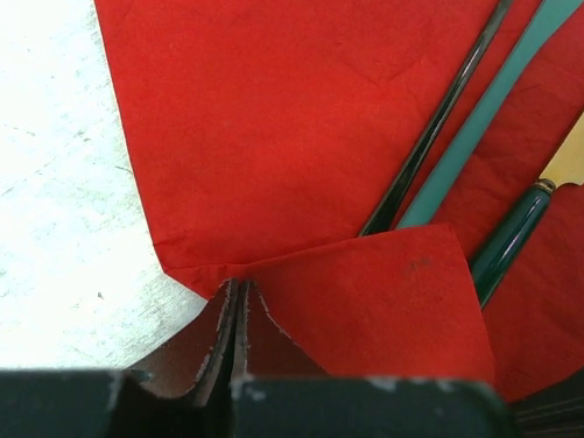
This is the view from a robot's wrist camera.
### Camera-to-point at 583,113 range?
0.174 m

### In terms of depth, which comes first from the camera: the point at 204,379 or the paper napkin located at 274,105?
The point at 204,379

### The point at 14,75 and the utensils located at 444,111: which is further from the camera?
The utensils located at 444,111

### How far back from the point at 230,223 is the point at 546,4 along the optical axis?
0.024 m

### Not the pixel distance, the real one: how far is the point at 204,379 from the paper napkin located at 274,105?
0.108 m

